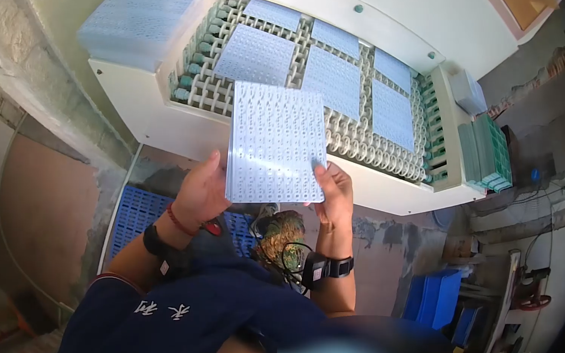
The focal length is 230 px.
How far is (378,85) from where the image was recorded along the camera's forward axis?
0.56 meters

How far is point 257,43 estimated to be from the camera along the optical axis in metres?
0.46

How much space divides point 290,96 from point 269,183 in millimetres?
140

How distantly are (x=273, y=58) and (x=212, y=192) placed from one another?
0.33 meters

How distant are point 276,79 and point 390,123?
31.2cm

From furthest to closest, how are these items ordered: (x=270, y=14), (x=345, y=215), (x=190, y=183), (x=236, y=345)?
1. (x=270, y=14)
2. (x=345, y=215)
3. (x=190, y=183)
4. (x=236, y=345)

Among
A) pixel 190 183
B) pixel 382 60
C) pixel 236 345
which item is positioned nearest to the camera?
pixel 236 345

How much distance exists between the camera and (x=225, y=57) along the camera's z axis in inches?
17.10

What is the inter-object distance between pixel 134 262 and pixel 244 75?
41.2cm

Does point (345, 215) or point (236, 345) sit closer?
point (236, 345)

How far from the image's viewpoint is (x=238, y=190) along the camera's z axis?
1.005 ft

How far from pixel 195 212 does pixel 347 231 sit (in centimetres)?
24.2

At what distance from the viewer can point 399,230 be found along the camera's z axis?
5.394ft

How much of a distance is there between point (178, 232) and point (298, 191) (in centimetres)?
19.2

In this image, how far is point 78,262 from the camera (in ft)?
2.87

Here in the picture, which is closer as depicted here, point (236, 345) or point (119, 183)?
point (236, 345)

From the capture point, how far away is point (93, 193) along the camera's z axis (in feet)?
3.33

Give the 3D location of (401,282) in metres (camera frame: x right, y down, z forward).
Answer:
(0.980, 0.869, 1.553)

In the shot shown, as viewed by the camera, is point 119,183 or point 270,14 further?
point 119,183

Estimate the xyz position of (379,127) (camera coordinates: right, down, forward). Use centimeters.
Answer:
(23.9, -11.2, 52.1)

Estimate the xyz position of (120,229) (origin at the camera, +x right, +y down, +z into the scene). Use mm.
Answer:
(-867, 318, 1013)

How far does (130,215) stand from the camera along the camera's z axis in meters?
1.05

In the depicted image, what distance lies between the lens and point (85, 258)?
911 millimetres
